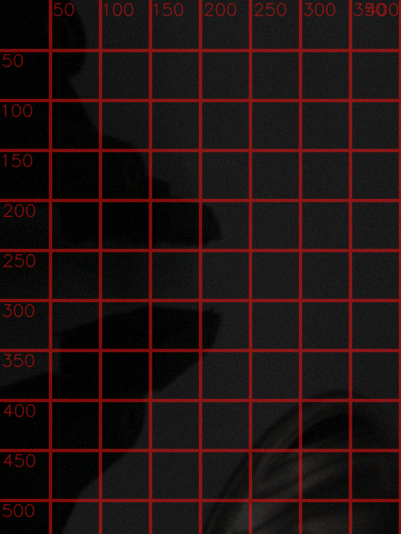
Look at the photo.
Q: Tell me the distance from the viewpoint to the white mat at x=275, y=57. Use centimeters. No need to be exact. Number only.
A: 14
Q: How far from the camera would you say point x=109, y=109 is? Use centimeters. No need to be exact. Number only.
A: 11
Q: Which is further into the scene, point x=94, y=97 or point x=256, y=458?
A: point x=256, y=458
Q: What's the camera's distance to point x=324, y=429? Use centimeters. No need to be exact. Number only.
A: 17
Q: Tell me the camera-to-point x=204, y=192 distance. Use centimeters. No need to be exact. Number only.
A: 13
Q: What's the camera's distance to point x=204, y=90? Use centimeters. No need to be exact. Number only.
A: 12
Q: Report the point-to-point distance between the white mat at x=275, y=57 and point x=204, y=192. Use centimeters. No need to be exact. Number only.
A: 7
